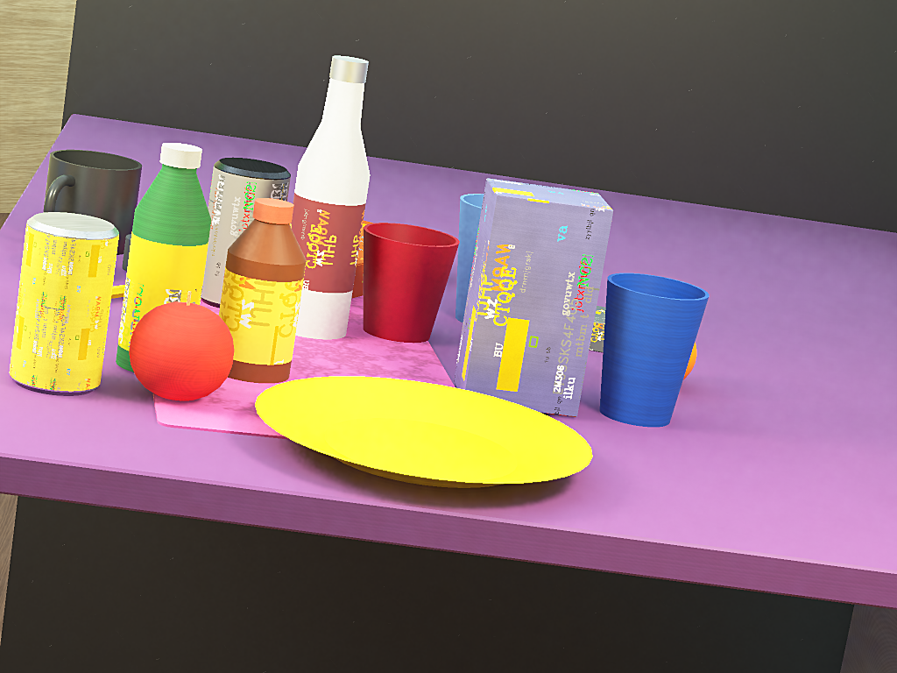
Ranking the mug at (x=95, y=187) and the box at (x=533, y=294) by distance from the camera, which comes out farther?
The mug.
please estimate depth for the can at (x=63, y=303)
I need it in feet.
5.5 ft.
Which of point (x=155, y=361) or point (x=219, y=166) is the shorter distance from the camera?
Point (x=155, y=361).
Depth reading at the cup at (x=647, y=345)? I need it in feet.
6.1 ft.
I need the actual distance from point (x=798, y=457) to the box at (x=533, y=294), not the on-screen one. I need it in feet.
0.8 ft.
